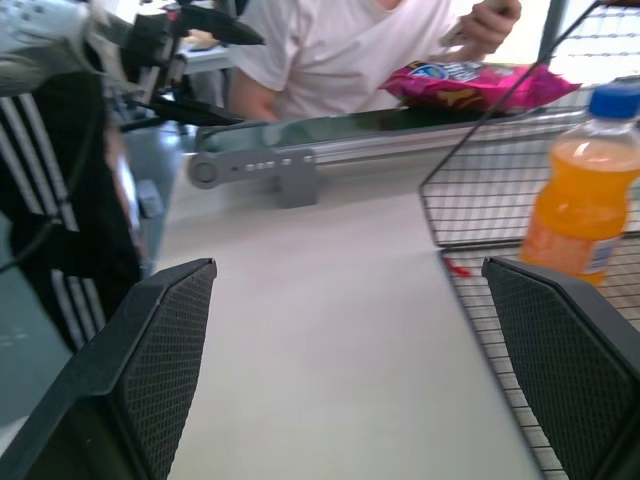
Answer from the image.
Of point [284, 19] and point [568, 166], the lower depth value goes to point [568, 166].
Comparing point [368, 313] and point [469, 75], the more distant object is point [469, 75].
The real-world distance between point [70, 39] and point [104, 59] is approximately 2.8 centimetres.
